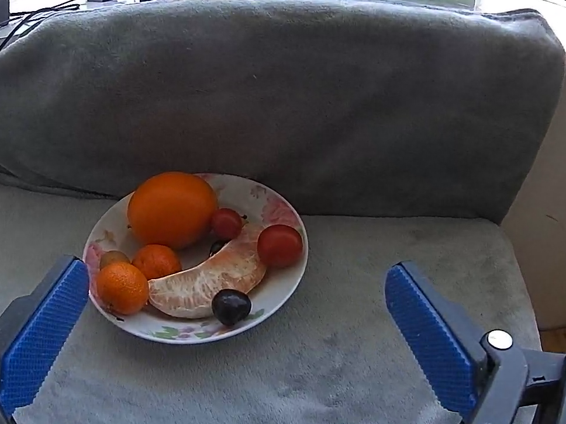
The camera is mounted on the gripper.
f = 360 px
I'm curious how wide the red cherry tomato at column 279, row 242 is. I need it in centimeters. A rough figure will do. 3 cm
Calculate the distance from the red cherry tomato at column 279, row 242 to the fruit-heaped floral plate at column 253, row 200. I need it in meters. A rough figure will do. 0.08 m
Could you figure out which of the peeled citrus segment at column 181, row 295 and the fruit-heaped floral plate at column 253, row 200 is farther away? The fruit-heaped floral plate
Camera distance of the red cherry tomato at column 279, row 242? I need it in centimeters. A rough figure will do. 25 cm
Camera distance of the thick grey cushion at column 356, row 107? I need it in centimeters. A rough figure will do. 27 cm
